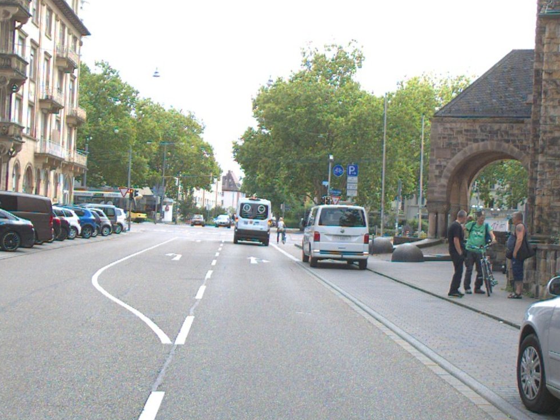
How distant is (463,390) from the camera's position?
332 inches

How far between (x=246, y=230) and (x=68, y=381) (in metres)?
43.4

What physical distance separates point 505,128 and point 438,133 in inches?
137

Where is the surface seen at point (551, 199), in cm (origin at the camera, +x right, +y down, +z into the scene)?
(726, -26, 2488)

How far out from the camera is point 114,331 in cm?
1174

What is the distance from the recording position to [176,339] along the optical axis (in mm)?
11028

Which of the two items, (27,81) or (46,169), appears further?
(46,169)

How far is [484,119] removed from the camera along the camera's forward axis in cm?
4808

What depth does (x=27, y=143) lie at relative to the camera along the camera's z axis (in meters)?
60.1

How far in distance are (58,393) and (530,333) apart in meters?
3.99

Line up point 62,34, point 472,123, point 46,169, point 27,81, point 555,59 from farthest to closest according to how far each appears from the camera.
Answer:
point 62,34, point 46,169, point 27,81, point 472,123, point 555,59

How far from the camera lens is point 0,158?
170 feet

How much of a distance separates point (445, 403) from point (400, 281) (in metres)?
16.4

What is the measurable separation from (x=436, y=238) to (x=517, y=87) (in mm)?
8731

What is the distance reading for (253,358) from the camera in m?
9.83

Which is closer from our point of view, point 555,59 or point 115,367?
point 115,367

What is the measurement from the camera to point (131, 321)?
42.2 ft

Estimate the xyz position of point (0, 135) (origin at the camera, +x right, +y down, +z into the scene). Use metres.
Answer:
(-15.70, -3.96, 51.95)

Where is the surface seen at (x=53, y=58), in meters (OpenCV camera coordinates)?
(-16.48, -10.52, 67.63)

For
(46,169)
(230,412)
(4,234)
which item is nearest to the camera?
(230,412)

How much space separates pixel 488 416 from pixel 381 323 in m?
6.40

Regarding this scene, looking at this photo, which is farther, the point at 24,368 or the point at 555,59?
the point at 555,59

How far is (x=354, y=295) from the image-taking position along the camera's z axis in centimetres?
1830
